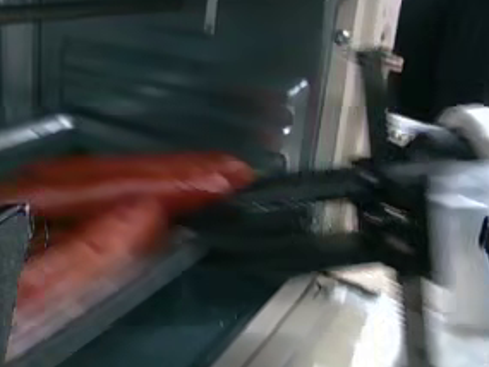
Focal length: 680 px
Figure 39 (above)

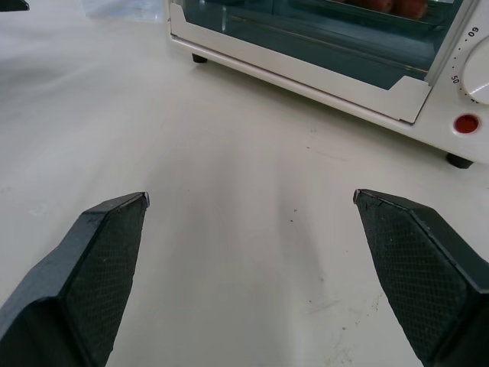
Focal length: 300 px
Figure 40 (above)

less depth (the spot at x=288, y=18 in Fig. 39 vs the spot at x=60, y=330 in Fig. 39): spot at x=60, y=330 in Fig. 39
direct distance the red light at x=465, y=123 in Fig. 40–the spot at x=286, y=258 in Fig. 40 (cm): 14.9
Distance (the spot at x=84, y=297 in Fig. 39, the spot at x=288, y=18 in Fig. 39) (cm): 18.0
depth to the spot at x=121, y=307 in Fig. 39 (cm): 21.5
